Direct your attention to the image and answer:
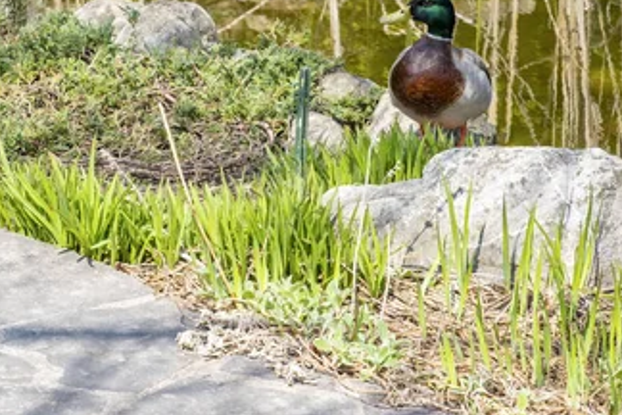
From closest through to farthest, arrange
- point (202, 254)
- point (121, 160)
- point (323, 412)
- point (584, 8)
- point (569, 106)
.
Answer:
1. point (323, 412)
2. point (202, 254)
3. point (121, 160)
4. point (569, 106)
5. point (584, 8)

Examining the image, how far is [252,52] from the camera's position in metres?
14.6

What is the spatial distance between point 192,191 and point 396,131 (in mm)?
2341

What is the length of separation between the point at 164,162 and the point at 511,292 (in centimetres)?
400

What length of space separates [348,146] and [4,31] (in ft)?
13.0

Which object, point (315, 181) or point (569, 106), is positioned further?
point (569, 106)

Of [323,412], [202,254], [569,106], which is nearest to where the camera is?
[323,412]

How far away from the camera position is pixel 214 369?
7.59 m

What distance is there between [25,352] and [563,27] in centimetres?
1025

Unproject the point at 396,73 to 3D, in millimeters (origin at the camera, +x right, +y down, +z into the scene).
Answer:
(319, -498, 12035)

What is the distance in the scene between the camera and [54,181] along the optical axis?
9.38 metres

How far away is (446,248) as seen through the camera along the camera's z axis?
8.80m

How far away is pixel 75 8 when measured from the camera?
17297 millimetres

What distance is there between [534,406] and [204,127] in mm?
5978

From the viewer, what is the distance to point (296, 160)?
10210 mm

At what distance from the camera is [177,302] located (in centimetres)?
834

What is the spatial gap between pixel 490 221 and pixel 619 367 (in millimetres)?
1459

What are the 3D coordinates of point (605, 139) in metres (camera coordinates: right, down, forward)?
(1.35, -0.31, 14.78)

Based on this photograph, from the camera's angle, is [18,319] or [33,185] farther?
[33,185]

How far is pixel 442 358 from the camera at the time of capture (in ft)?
24.7

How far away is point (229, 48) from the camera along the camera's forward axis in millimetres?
14891

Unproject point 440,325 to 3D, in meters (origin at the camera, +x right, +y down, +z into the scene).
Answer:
(0.33, 0.30, 8.18)

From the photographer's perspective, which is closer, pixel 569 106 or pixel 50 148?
pixel 50 148
